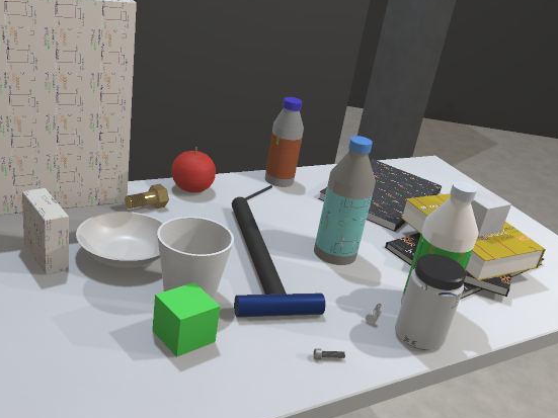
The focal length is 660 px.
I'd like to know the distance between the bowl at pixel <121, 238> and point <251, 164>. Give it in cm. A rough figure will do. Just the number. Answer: 73
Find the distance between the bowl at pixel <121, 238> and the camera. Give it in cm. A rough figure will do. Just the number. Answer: 91
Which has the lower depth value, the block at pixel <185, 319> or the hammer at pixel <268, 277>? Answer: block
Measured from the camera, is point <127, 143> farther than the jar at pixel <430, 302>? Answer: Yes
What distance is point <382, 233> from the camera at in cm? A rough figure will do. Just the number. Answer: 105
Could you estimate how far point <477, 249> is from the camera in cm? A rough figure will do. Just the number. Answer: 93
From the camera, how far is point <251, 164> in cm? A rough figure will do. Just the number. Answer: 161
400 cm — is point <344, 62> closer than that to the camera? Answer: Yes
